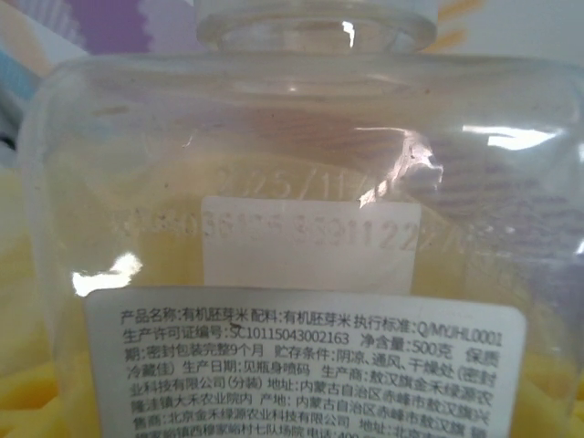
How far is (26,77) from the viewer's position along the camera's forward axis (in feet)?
1.358

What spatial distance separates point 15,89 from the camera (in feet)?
1.557

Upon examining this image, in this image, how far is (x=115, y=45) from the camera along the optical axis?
0.849ft

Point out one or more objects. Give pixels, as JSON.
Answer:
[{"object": "white label", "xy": [300, 274]}]

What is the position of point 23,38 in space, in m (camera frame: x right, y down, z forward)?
(-0.254, -0.174, 0.341)

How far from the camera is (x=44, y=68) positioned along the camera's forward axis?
14.48 inches

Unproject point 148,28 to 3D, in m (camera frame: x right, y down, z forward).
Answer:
(-0.087, -0.120, 0.222)

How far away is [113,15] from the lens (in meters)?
0.232

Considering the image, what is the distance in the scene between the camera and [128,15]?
22.4cm

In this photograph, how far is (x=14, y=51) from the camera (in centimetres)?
37.9

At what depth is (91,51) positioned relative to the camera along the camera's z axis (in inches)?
11.23
